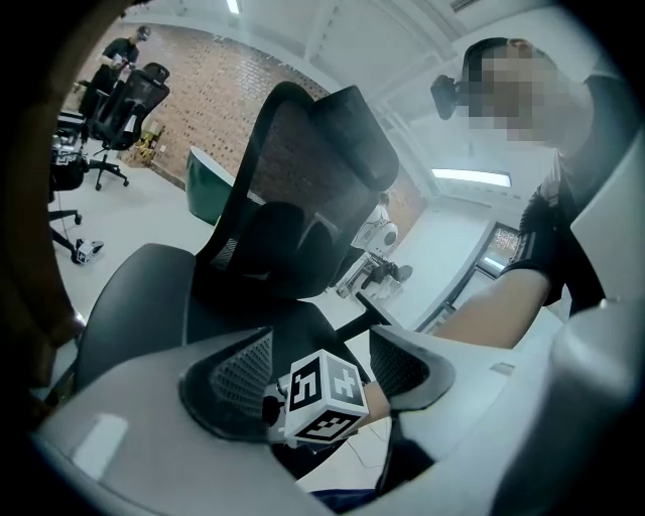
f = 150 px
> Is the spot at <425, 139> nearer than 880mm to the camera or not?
no
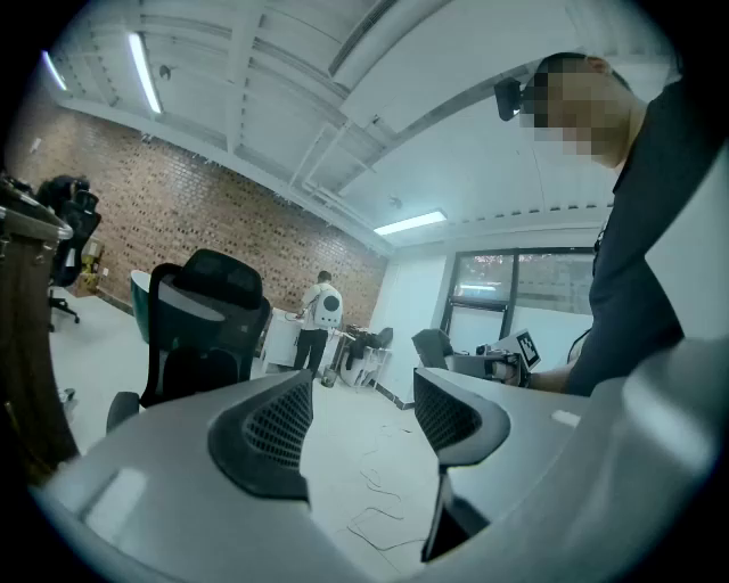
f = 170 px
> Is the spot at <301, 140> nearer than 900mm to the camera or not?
no
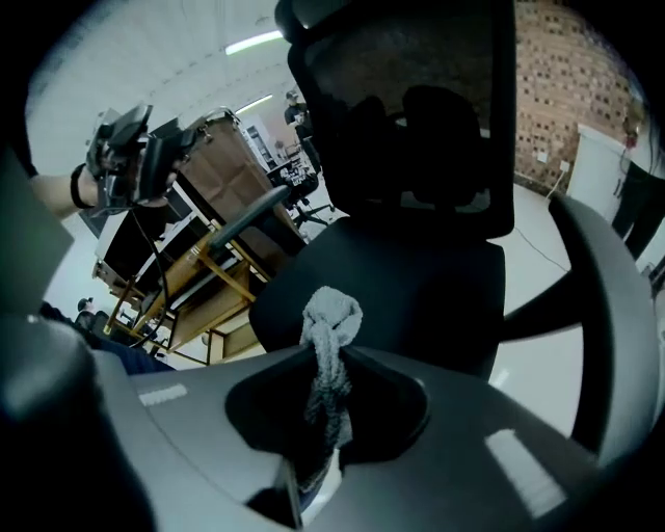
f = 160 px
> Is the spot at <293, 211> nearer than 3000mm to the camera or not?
yes
